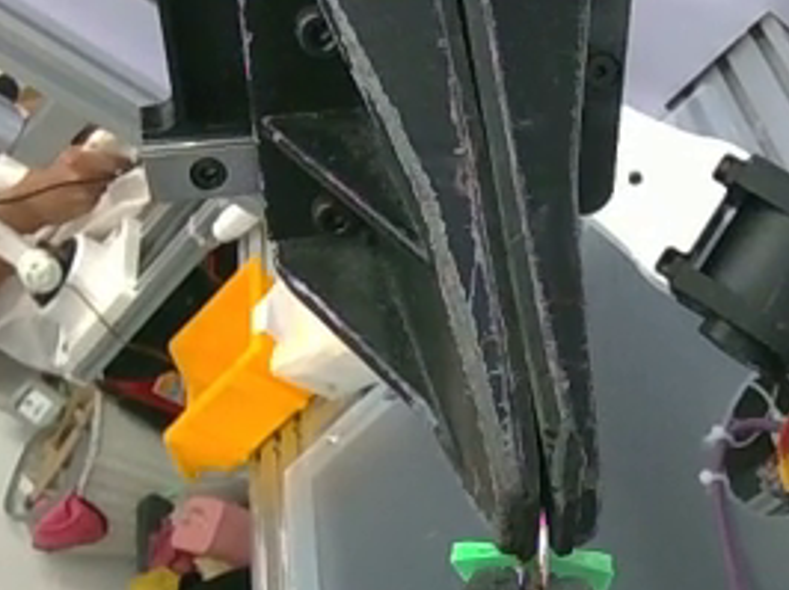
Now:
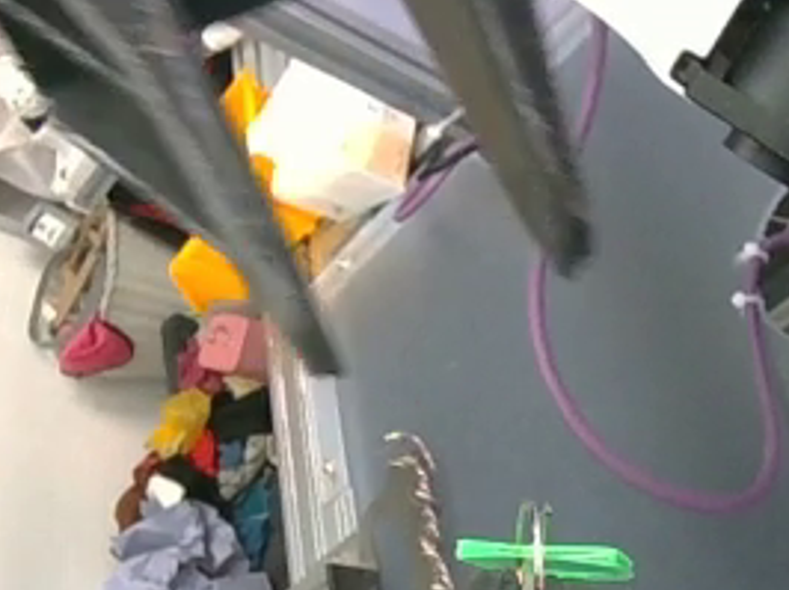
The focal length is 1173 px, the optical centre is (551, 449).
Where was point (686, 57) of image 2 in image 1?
[670, 253]
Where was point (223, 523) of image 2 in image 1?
out of view
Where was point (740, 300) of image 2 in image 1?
[707, 477]
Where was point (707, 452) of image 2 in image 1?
out of view
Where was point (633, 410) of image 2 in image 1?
hidden
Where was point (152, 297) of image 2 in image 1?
[131, 477]
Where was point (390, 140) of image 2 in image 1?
hidden
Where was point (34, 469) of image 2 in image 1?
out of view
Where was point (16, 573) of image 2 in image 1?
out of view
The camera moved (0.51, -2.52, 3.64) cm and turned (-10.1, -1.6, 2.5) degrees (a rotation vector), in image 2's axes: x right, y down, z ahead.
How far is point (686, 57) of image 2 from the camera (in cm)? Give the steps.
Same point in image 1: (670, 253)
Lens distortion: small
Without the rotation = (670, 253) rotated by (10.1, 1.6, -2.5) degrees = (696, 25)
Disparity in y = 25 - 57 = -32 px
Pixels from centre = 25 - 449 = -424 px
Depth = (focal length × move down - pixels from centre × move ahead) / disparity = (1173 × (-2.52) - (-424) × 3.64) / (-32) = (-2955.96 - (-1543.36)) / (-32) = -1412.6 / (-32) = 44.1 cm
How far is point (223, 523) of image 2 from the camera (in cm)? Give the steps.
Same point in image 1: out of view, so can't triangulate
Depth by eye ≈ 243.5 cm
